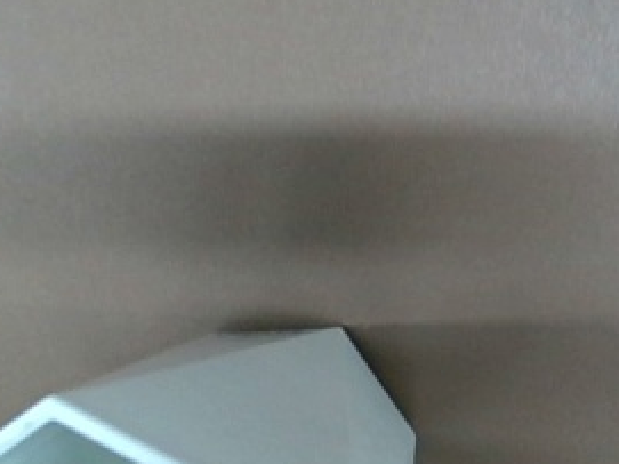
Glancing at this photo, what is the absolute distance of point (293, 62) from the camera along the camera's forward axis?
214 mm

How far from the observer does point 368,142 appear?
0.212 metres

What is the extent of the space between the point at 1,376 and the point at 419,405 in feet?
0.363

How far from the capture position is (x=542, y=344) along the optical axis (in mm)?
206

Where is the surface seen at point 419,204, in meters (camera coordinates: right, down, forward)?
(0.026, -0.006, 0.210)

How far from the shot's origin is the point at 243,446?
0.142 m

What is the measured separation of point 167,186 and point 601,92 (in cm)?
10.7

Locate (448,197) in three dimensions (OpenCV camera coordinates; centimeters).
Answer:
(3.3, -0.8, 20.8)

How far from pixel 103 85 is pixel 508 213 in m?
0.103

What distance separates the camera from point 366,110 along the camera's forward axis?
21.1 cm

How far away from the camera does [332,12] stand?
0.690 ft

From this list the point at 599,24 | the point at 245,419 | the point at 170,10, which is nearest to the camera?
the point at 245,419

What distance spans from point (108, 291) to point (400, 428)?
0.083 m

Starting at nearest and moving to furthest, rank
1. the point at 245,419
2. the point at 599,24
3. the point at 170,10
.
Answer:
1. the point at 245,419
2. the point at 599,24
3. the point at 170,10

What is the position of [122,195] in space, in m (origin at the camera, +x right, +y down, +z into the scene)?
(-0.045, -0.009, 0.229)

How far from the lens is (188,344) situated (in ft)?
0.717

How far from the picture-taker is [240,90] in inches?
8.59

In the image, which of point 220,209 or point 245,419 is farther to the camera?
point 220,209

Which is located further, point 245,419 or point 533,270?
point 533,270

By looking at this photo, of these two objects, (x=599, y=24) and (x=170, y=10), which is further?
(x=170, y=10)

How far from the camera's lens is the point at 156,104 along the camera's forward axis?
0.224 m

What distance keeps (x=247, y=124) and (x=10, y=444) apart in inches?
3.70
